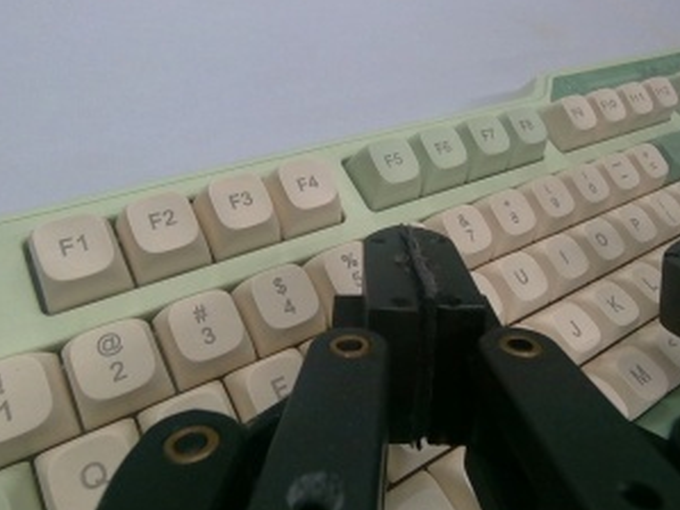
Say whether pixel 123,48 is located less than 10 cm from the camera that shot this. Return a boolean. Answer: false
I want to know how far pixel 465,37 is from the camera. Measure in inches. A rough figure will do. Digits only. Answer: 11
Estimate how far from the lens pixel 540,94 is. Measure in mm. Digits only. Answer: 196
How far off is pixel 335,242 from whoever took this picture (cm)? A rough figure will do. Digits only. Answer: 13
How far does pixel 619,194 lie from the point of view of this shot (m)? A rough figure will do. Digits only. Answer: 0.17
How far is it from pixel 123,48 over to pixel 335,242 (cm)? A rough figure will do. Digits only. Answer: 14
